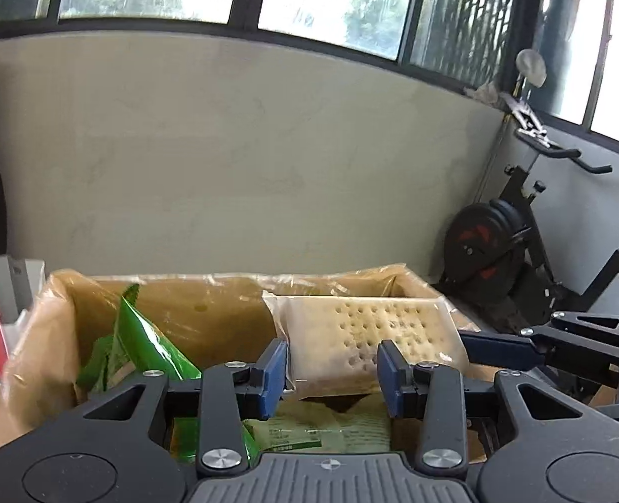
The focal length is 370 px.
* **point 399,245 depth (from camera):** 5.9 feet.
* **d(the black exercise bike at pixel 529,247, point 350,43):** 3.8 feet.
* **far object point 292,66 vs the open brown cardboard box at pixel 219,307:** Point 292,66.
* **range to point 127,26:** 3.3 feet.
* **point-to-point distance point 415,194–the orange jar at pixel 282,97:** Not in frame.
